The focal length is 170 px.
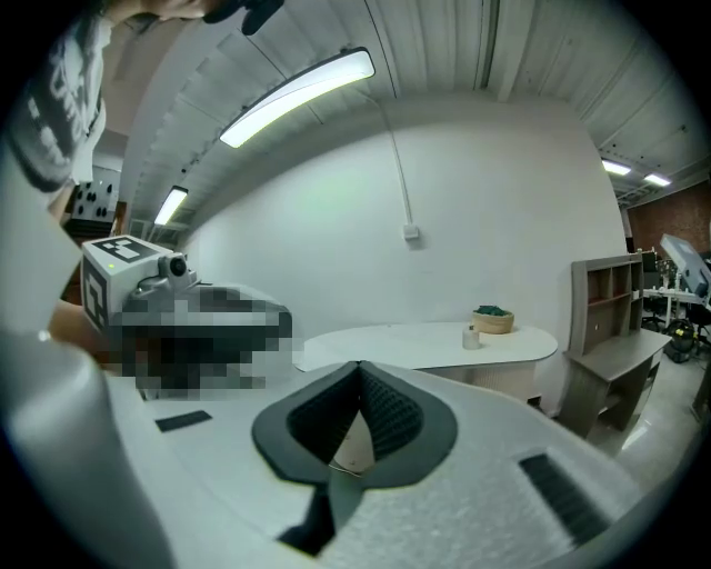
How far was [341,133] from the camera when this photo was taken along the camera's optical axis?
1209 millimetres

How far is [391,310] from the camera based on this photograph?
109.0 cm

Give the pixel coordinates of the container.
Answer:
[470, 337]

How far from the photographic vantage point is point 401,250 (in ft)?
3.492

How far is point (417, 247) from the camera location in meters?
1.029

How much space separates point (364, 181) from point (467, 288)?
3.365 feet

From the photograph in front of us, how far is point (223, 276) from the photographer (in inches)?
70.94

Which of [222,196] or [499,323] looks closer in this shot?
[499,323]

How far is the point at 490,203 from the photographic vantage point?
0.854 meters

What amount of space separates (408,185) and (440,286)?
715 millimetres

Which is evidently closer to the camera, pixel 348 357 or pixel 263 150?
pixel 348 357

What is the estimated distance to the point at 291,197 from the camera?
1389mm

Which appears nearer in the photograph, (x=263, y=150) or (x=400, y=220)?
(x=400, y=220)

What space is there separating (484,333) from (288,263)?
1.471 m

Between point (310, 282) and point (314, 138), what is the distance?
139.9cm

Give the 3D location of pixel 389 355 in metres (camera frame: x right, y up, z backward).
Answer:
(0.135, -0.309, -0.657)

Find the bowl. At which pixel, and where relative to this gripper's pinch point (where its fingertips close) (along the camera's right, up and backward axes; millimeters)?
(491,320), offset (634, -132, -541)

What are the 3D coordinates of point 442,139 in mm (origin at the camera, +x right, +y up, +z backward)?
(628, 1038, -929)

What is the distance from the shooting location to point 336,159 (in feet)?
4.021
